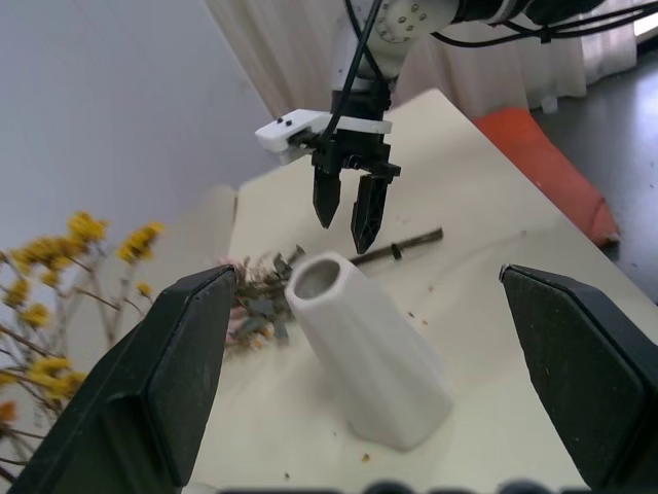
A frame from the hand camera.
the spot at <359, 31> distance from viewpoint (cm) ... 31.7
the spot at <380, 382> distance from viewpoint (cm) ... 25.1
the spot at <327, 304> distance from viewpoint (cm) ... 22.0
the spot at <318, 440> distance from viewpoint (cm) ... 32.4
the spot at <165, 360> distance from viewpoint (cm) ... 6.5
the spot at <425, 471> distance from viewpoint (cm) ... 27.0
